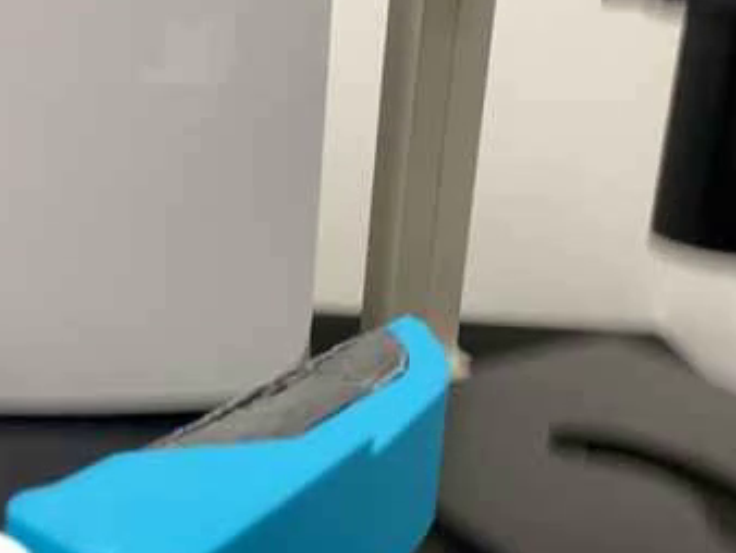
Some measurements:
<question>Tell me how far into the scene the point at <305, 325> sits, measured from the camera. Reply in plain English.</question>
<answer>Measured from the camera, the point at <305, 325> is 39.4 centimetres away.</answer>
<question>Tell me how far into the scene the point at <7, 160> sits, measured from the camera. Reply in plain English.</question>
<answer>Measured from the camera, the point at <7, 160> is 36.4 centimetres away.</answer>
<question>Tell me how far into the scene the point at <403, 201> sits, measured from the camera. Reply in plain English.</question>
<answer>Measured from the camera, the point at <403, 201> is 40.1 centimetres away.</answer>
<question>Tell me how far into the scene the point at <734, 467> sits, measured from the camera. Reply in plain English.</question>
<answer>Measured from the camera, the point at <734, 467> is 33.8 centimetres away.</answer>
<question>Tell me how far into the scene the point at <532, 364> sits, measured from the camera. Reply in plain English.</question>
<answer>Measured from the camera, the point at <532, 364> is 41.7 centimetres away.</answer>
